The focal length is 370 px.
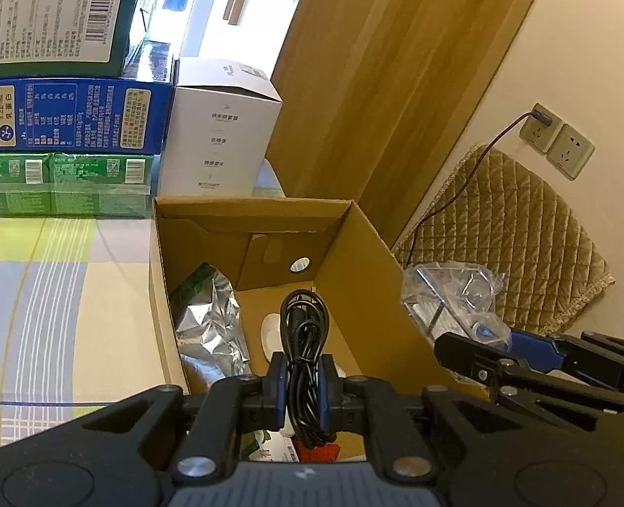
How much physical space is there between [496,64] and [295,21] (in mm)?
491

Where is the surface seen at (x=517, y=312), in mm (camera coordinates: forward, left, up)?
(617, -393, -108)

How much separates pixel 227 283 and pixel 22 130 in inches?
11.85

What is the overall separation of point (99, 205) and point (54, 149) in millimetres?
95

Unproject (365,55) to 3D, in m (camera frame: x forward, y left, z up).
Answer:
(0.594, -0.097, 0.361)

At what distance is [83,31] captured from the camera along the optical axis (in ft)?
0.858

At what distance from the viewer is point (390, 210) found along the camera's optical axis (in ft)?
3.073

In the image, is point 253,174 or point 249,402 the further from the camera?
point 253,174

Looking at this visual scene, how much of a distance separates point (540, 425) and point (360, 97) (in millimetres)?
685

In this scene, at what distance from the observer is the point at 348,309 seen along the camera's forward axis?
41.1cm

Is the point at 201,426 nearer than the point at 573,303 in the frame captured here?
Yes

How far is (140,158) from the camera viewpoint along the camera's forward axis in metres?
0.388

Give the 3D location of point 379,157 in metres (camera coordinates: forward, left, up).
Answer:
(0.789, -0.150, 0.214)

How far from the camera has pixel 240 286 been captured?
0.413 metres

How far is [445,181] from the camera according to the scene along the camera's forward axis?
2.616ft

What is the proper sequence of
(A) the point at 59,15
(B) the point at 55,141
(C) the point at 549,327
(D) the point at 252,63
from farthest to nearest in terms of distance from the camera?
(D) the point at 252,63
(C) the point at 549,327
(B) the point at 55,141
(A) the point at 59,15

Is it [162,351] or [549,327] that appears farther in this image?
[549,327]

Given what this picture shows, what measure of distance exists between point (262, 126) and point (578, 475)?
452mm

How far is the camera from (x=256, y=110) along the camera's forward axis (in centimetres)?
41.7

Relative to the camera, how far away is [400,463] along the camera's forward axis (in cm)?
5.9

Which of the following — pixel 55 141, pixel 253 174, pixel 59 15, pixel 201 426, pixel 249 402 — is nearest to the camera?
pixel 201 426

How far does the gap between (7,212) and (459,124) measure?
0.904 meters

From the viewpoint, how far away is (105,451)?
0.055 metres
